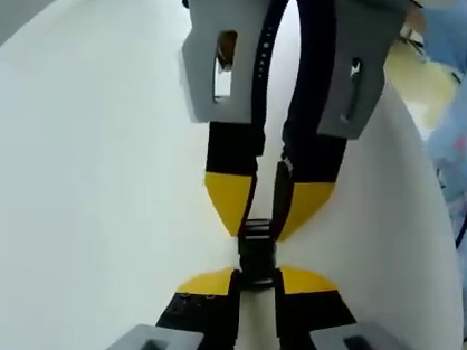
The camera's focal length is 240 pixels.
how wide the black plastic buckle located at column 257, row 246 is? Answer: 1.9 centimeters
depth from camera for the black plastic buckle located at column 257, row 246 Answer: 12.0 centimeters
